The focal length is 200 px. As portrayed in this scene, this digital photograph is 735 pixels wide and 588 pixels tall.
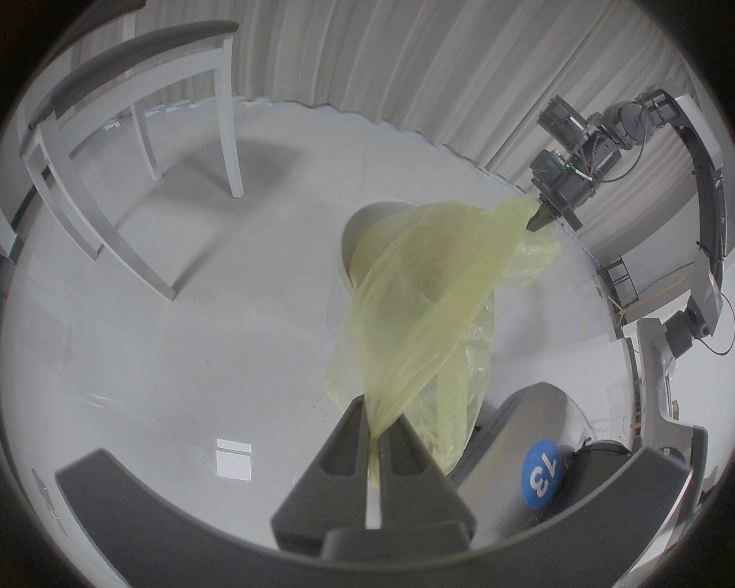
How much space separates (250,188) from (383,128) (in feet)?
3.15

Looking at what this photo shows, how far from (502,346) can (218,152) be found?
122.3cm

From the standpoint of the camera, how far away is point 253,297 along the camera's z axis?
388mm

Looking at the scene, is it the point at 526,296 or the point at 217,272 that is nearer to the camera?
the point at 217,272

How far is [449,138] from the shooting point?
3.451ft

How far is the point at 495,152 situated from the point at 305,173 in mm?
1325

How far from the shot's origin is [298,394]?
338 millimetres

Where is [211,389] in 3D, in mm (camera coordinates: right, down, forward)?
(-289, 173, 287)

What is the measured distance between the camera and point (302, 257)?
464mm

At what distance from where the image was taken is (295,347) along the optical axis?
0.37 meters

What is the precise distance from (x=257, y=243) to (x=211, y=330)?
0.756 ft

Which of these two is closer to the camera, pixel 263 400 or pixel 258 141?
pixel 263 400

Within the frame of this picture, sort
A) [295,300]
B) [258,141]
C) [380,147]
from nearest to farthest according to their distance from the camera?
[295,300]
[258,141]
[380,147]

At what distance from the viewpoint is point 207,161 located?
19.79 inches

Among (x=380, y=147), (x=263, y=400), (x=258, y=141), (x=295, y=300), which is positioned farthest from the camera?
(x=380, y=147)

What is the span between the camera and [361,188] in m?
0.64

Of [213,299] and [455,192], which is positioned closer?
[213,299]

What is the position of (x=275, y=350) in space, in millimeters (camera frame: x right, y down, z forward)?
(-179, 106, 359)

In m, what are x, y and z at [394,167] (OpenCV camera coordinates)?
(0.115, -0.562, 0.780)

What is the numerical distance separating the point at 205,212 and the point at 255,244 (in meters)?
0.20

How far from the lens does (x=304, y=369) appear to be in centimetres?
36.0

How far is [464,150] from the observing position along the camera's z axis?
43.45 inches

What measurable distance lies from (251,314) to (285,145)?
69.9 cm
